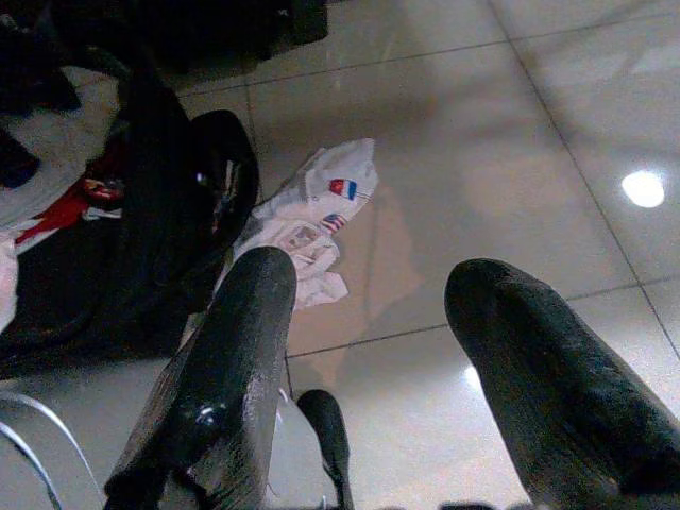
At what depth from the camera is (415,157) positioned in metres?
0.804

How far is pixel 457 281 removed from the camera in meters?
0.099

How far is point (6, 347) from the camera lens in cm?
44.8

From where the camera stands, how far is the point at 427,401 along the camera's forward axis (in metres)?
0.625

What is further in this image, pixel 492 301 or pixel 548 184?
pixel 548 184

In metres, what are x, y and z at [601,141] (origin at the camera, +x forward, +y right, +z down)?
(0.815, 0.495, -0.206)

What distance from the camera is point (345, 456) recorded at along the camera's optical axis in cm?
58.1

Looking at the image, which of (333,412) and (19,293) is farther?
(333,412)

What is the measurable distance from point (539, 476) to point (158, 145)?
2.105ft

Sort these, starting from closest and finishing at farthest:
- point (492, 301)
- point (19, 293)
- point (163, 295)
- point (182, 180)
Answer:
point (492, 301)
point (19, 293)
point (163, 295)
point (182, 180)

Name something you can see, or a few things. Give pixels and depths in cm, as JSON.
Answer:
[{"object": "dark bag", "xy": [159, 243], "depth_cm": 56.7}, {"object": "tiled floor", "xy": [446, 159], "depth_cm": 80.2}, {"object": "crumpled white cloth", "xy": [318, 218], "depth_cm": 72.7}]

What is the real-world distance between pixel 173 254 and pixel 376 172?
0.387m

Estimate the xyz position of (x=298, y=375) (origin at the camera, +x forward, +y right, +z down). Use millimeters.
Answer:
(645, -64, 188)

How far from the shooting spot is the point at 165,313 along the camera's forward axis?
61.3cm

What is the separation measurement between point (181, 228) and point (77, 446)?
47.9cm

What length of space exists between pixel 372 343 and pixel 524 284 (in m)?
0.598

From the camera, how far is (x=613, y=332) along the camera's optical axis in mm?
665

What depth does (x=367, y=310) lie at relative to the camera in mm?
682
